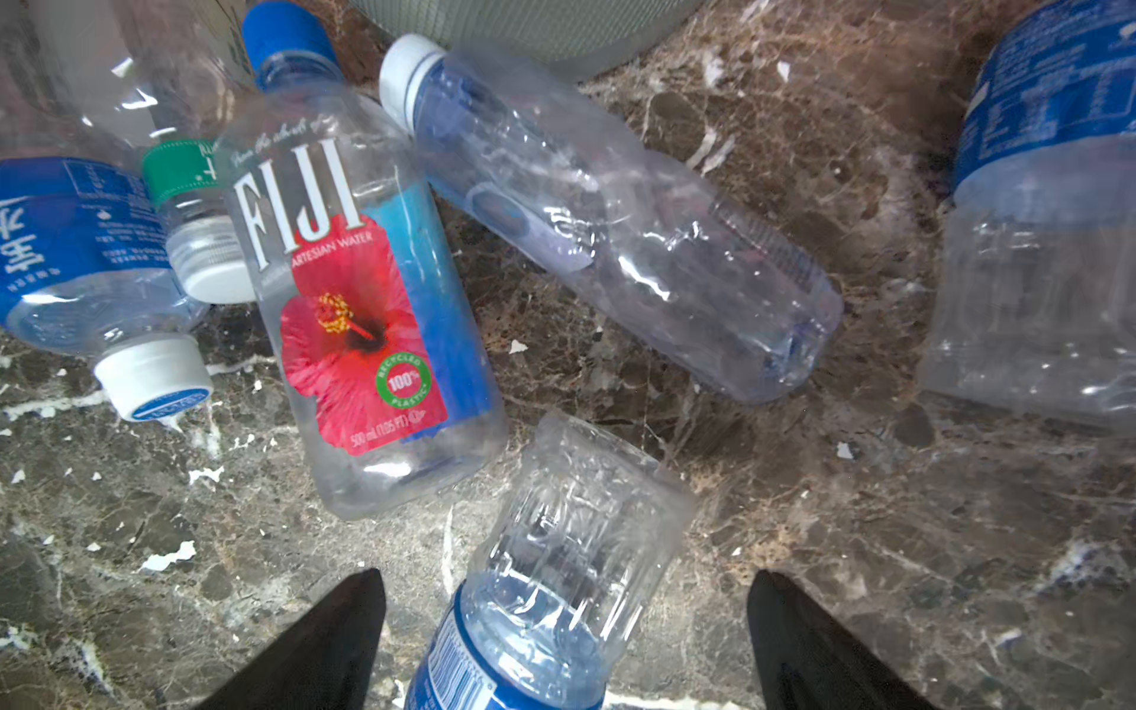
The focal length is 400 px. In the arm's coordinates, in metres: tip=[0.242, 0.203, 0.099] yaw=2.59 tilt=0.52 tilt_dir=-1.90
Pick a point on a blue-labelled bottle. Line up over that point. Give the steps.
Blue-labelled bottle: pixel (570, 563)
Going straight down, the gripper lands at: (570, 545)
Error right in the image ≈ 0.000 m
Error up in the image ≈ -0.005 m
Image right, in the arm's axes = (cos(yaw), sin(yaw)) = (cos(2.59), sin(2.59)) = (-0.852, 0.524)
Image up, in the arm's axes = (-sin(yaw), cos(yaw)) = (-0.524, -0.852)
Move = error right × image right + error up × image up = 0.000 × (-0.852, 0.524) + (-0.005) × (-0.524, -0.852) = (0.003, 0.004) m
New position = tip + move = (0.242, 0.203) + (0.003, 0.004) = (0.245, 0.207) m
Distance to move = √(0.003² + 0.004²) = 0.005 m
Already lined up (within 0.02 m)? 0.005 < 0.02, so yes
